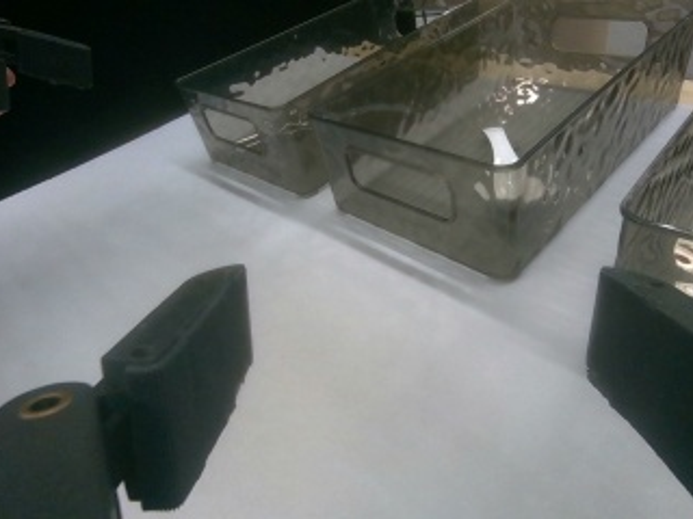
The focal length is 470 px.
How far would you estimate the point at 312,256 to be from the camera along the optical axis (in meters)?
0.320

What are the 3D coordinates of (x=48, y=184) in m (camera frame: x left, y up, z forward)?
(0.301, 0.076, 0.495)

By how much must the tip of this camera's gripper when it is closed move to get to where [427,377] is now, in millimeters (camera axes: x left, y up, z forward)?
(-24, -51, 117)

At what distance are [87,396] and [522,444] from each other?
0.178 meters

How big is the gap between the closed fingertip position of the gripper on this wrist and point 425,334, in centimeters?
14.3

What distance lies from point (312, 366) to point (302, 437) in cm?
4.0

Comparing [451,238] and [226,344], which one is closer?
[226,344]

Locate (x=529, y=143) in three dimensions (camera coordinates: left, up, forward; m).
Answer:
(-0.145, 0.092, 0.364)

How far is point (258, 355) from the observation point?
0.263 m

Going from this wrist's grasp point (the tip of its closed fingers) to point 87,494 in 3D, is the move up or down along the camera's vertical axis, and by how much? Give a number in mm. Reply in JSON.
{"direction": "down", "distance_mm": 18}

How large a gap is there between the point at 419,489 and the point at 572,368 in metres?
0.091

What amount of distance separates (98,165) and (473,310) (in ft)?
1.425

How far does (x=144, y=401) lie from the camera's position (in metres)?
0.066

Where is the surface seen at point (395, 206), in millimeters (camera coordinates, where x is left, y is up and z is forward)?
(-31, 33, 292)

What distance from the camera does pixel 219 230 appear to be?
0.367 meters

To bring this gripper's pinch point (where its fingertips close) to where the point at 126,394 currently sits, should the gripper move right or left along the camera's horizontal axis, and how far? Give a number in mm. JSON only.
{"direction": "left", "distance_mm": 46}

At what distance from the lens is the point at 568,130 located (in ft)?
0.769

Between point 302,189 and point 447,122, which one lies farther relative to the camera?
point 447,122

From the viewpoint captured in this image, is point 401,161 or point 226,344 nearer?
point 226,344

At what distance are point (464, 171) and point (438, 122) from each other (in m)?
0.190

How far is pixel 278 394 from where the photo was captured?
24.0cm

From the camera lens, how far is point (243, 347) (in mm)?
93

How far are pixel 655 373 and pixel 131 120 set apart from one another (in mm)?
686

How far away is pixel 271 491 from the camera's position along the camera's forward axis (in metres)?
0.203

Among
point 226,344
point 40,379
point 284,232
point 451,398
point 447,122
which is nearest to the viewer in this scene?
point 226,344

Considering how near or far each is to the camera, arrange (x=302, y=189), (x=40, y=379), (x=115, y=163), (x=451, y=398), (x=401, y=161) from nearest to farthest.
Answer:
(x=451, y=398) → (x=401, y=161) → (x=40, y=379) → (x=302, y=189) → (x=115, y=163)

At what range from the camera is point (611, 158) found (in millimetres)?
299
